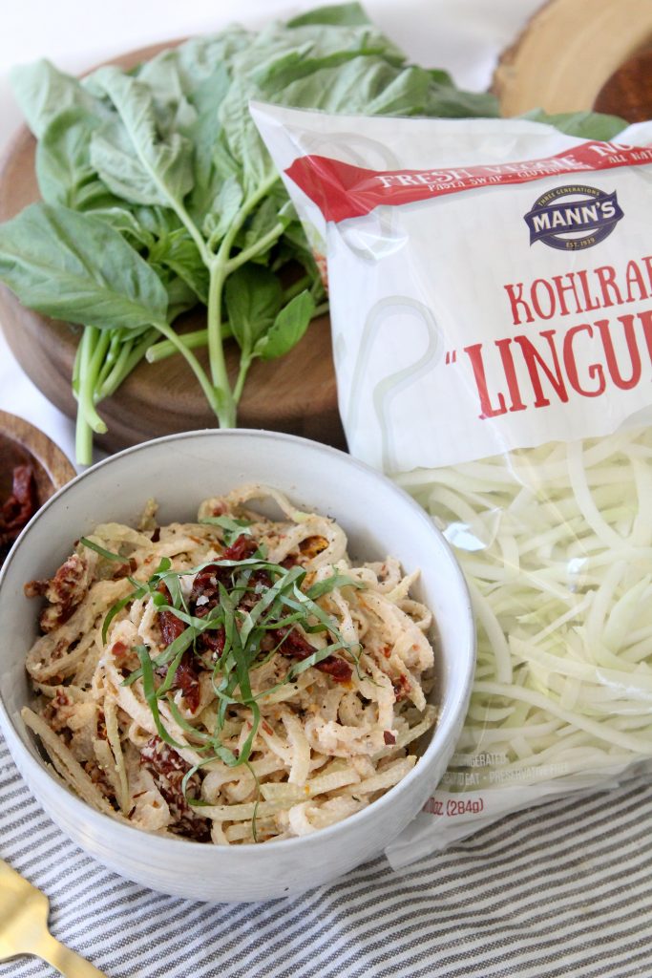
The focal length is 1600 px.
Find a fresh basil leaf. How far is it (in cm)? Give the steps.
Position in the image: (138, 146)
Edge pixels: (103, 68), (167, 205)
Size in pixels = √((167 - 103)² + (205 - 68)²) = 151 px
Actual size ≈ 5.5 cm
Distance from the camera = focal length · actual size / size in pixels = 1600 · 5.5 / 151 = 58.3 cm
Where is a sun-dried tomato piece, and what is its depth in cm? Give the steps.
Position in the image: (173, 790)
Edge pixels: (151, 737), (200, 841)
Size in pixels = √((200 - 151)² + (841 - 737)²) = 115 px
Actual size ≈ 3.2 cm
Distance from the camera = focal length · actual size / size in pixels = 1600 · 3.2 / 115 = 44.5 cm
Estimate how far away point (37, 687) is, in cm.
46.4
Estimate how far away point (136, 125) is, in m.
0.579
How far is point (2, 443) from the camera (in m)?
0.530
